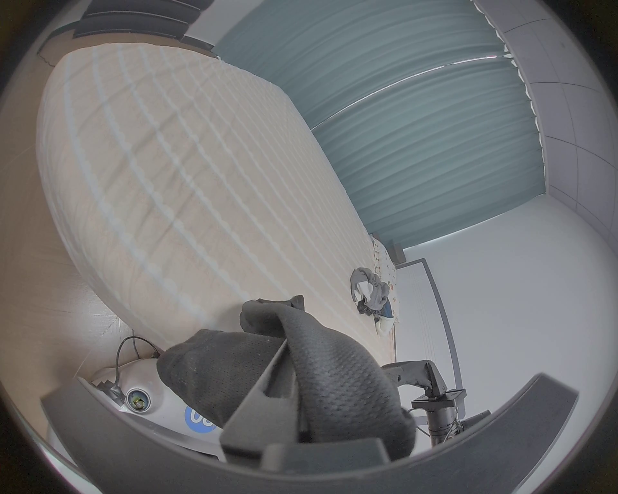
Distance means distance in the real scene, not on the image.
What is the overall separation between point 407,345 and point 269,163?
1.416 m

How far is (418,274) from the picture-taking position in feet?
4.786

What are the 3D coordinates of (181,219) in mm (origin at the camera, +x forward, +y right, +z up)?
(233, -208, 45)

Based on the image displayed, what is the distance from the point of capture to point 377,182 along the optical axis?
62.21 inches

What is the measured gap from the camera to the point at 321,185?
0.868 meters

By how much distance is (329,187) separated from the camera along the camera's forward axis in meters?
0.999

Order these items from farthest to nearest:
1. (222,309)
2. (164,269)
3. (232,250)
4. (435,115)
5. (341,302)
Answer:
1. (435,115)
2. (341,302)
3. (232,250)
4. (222,309)
5. (164,269)

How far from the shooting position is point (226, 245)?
29.4 cm

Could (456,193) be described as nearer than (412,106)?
No

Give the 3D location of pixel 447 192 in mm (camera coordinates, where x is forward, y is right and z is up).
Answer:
(1398, 1472, 570)

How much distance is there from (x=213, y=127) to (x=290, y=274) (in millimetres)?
429

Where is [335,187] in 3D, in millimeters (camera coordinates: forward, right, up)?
(1114, 189, 408)

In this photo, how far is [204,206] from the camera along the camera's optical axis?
0.276 m

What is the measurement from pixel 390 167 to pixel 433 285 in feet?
3.920

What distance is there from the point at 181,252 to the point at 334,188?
103.0 cm

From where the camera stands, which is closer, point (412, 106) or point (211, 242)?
point (211, 242)

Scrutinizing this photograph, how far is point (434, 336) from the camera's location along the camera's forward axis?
940 millimetres

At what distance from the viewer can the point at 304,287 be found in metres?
0.454

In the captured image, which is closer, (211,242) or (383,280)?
(211,242)

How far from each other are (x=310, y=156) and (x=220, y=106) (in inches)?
23.75

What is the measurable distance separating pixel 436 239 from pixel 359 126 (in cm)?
151.7

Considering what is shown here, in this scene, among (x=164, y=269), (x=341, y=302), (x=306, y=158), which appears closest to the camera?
(x=164, y=269)

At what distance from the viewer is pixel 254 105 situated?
54.6 centimetres
